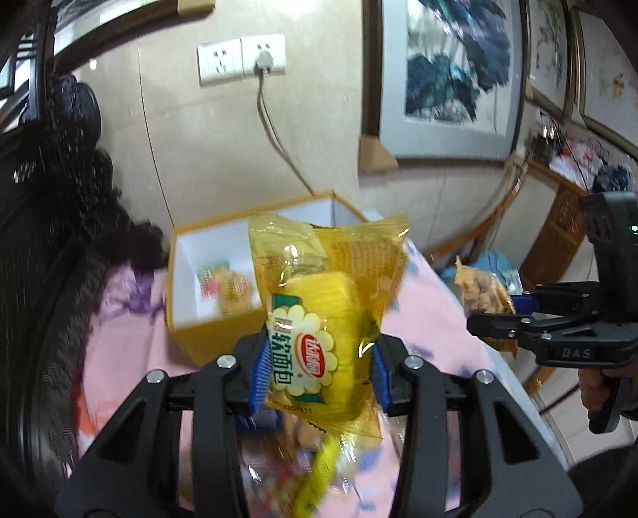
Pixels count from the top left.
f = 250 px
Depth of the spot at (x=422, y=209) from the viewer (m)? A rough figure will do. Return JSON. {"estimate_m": 0.74}
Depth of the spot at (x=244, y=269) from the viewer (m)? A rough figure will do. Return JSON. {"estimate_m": 0.47}
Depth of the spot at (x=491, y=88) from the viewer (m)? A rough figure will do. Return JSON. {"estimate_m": 0.49}
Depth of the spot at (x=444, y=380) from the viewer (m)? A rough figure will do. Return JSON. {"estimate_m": 0.06}
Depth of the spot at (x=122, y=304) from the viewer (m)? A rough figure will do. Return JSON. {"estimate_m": 0.39}
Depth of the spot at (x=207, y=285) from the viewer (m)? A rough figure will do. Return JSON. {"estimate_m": 0.42}
